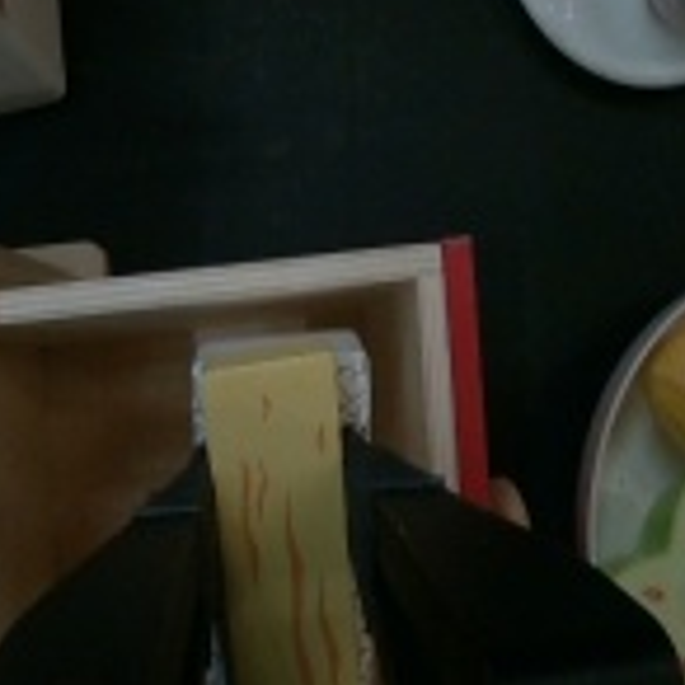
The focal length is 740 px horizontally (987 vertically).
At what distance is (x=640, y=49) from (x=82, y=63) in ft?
0.695

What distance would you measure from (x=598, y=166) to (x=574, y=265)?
0.029m

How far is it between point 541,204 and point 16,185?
0.205 meters

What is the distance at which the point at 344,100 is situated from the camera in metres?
0.286

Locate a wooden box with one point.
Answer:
(110,344)

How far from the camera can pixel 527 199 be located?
0.288 meters

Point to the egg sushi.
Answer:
(288, 565)

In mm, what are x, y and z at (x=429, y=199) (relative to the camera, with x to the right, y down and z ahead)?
(32, -41, 286)

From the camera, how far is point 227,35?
28.6cm

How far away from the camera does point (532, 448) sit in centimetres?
28.9

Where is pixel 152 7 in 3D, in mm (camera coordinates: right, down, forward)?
(-76, -101, 289)

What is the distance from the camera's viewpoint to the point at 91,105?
284 millimetres

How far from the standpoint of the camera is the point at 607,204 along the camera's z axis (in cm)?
28.8

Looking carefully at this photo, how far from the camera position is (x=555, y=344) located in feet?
0.954

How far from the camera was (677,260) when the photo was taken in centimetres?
28.9

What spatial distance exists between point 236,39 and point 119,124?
0.052 m
